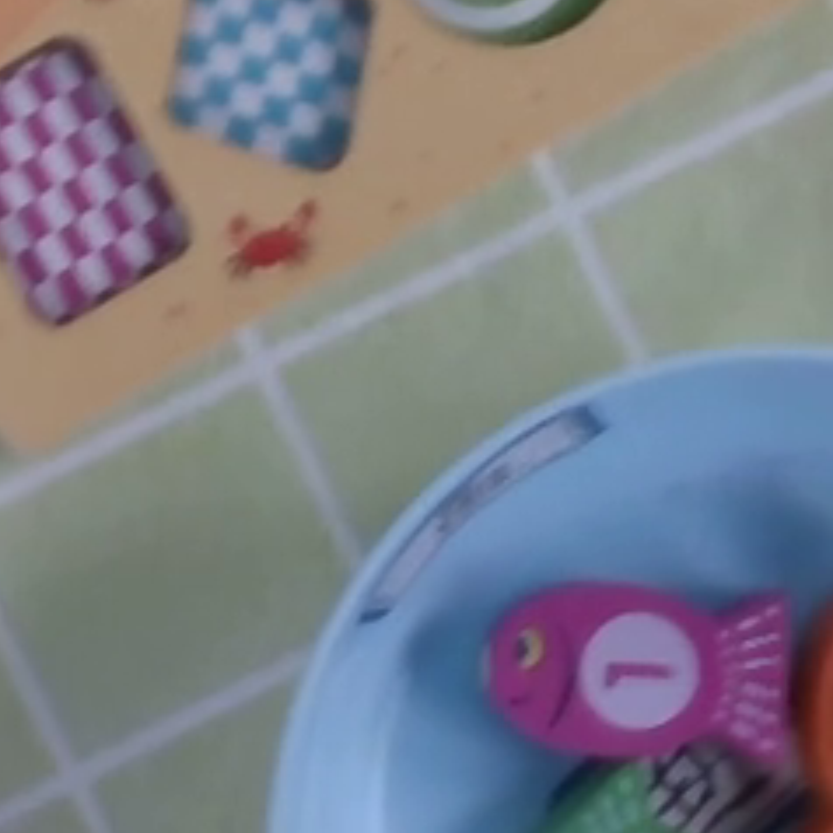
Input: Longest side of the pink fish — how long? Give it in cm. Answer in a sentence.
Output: A ruler laid along the pink fish would read about 3.9 cm.
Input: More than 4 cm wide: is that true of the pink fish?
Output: no
